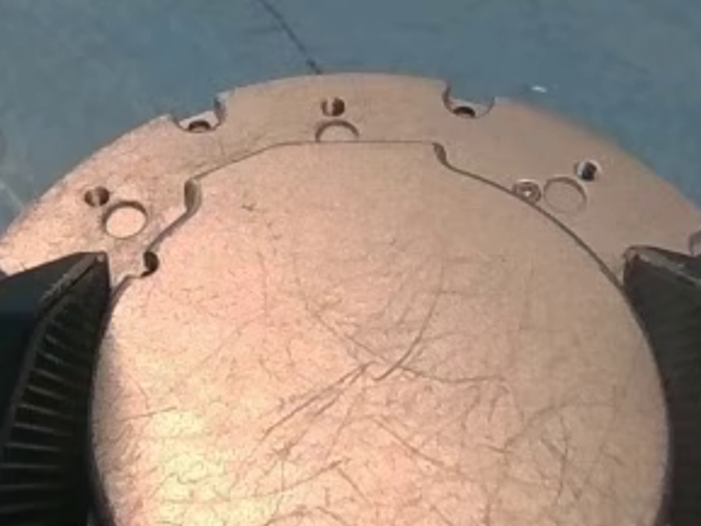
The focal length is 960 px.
**In this picture, how far from the camera is the point at <534, 54>? Tell me briefly.**
196mm.

**Give me the direct distance from the point at <289, 502> to the lid near <374, 418>. Tell me briefly.**
11mm or so.

**What's the camera's distance to the point at <348, 309>? Tell me briefly.**
Close to 97mm.

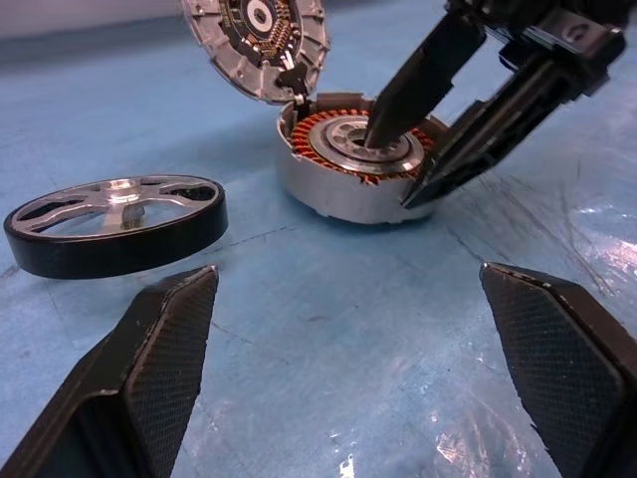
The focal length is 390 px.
**In this picture, how far from the camera is the motor housing near <353, 164>? Tell me briefly.**
205mm.

**Give me the direct distance from the point at <101, 141> to the motor housing near <353, 164>. Tell me briefly.**
196mm or so.

**What's the camera's distance to the point at <139, 379>? Tell me briefly.**
Close to 62mm.

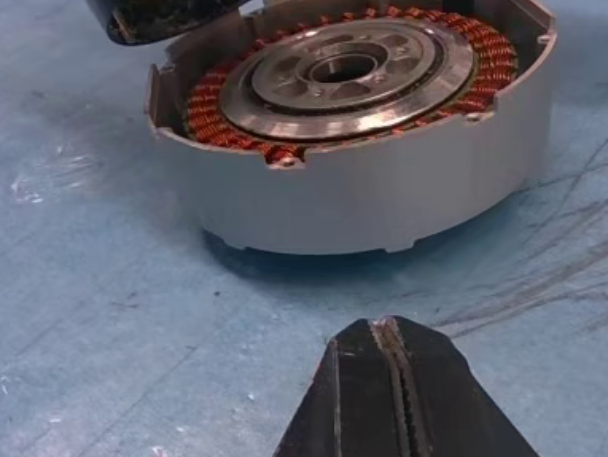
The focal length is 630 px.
**In this picture, how far from the camera is the motor housing near <354, 150>? Tell me briefly.**
132mm.

**Give me the direct distance from the point at <163, 34> to the motor housing near <354, 150>. Tell me briefly.**
84mm or so.

**What's the camera's distance to the point at <26, 190>? Tell me briefly.**
Close to 218mm.

